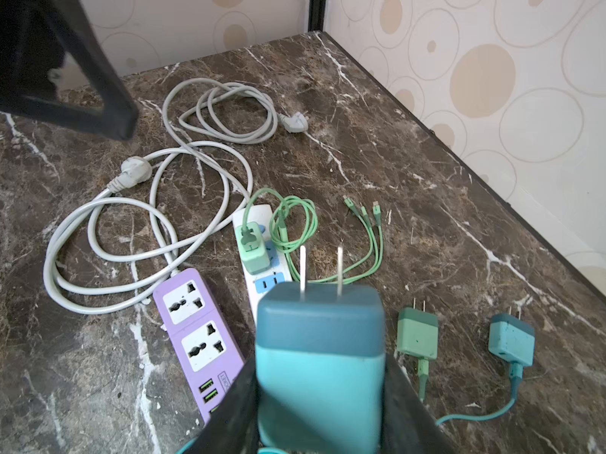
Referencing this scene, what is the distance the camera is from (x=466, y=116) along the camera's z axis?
0.45m

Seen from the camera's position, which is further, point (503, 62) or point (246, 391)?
point (503, 62)

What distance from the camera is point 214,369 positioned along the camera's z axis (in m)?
0.26

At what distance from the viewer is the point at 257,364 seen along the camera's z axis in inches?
3.22

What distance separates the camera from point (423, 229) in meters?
0.38

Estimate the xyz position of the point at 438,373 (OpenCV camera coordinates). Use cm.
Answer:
(15.9, 16.1, 29.0)

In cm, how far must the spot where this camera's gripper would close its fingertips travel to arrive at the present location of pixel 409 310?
24.0

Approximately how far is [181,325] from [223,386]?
0.07m

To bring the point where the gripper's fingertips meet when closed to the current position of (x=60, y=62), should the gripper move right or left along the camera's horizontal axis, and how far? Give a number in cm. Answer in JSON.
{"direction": "left", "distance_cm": 12.7}

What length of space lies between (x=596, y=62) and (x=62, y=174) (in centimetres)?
71.9

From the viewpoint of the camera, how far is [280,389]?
80 mm

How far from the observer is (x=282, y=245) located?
1.006 feet

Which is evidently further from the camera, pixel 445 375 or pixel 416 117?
pixel 416 117

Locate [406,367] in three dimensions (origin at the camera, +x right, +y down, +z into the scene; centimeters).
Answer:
(12.2, 15.4, 29.2)

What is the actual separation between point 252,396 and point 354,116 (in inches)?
19.29

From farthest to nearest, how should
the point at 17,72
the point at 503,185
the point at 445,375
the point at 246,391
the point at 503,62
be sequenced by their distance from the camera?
the point at 503,185
the point at 503,62
the point at 445,375
the point at 17,72
the point at 246,391

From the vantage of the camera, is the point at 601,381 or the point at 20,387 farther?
the point at 601,381

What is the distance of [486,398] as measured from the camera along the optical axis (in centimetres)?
28.0

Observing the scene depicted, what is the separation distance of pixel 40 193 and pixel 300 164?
358 mm

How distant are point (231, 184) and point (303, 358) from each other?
0.35m

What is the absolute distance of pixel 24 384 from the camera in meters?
0.27

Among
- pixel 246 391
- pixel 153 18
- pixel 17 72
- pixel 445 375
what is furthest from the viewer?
pixel 153 18

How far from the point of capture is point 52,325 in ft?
0.97

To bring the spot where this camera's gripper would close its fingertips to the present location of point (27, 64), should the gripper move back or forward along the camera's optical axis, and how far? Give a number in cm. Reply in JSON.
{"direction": "forward", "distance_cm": 3.0}

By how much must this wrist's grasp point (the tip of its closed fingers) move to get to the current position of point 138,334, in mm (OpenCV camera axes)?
(-184, 61, 199)

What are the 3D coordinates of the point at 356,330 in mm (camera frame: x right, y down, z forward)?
(16, 29, 76)

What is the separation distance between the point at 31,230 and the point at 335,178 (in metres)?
0.41
